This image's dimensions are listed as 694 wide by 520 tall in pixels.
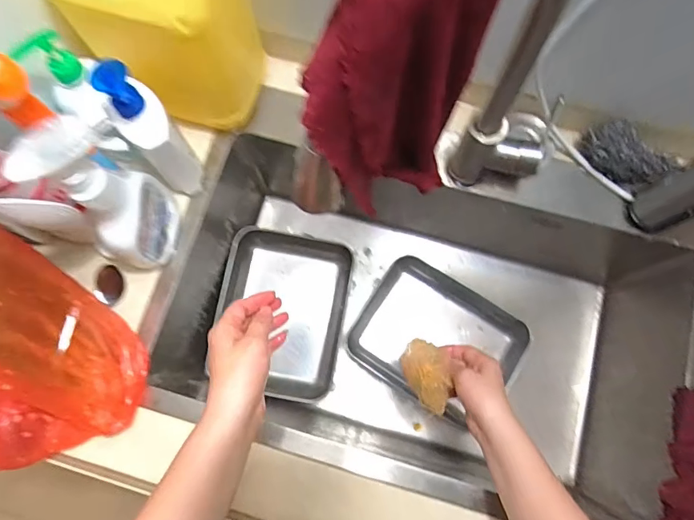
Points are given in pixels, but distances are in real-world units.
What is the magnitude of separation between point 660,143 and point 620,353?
0.310m

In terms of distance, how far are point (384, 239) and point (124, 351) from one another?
450 mm

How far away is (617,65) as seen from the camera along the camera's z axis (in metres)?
0.514

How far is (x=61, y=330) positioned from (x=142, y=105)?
0.803 ft

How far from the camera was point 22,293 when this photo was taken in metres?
0.434

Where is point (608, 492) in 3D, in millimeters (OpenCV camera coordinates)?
(359, 319, 629)

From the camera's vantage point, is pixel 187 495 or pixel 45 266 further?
pixel 45 266

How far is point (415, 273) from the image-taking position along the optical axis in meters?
0.765

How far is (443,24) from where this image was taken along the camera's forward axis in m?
0.265

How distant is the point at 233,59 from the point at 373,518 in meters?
0.546

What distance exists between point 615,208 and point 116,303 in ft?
2.125

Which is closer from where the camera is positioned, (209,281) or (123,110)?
(123,110)

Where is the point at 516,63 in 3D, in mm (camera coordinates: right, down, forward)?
(146, -169, 395)

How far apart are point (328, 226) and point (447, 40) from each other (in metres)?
0.528

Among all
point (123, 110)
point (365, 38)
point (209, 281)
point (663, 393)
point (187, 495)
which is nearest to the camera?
point (365, 38)

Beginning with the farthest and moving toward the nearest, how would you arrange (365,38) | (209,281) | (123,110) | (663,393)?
(209,281)
(663,393)
(123,110)
(365,38)

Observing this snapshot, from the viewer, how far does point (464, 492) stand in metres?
0.529

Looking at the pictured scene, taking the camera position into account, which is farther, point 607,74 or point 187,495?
point 607,74

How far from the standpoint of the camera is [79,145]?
0.376 metres

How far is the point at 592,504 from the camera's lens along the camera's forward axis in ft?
2.039

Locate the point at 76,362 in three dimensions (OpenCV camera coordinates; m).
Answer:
(-0.287, 0.109, 0.483)

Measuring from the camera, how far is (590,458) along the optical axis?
690 mm

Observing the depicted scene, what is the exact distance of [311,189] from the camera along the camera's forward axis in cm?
39.6
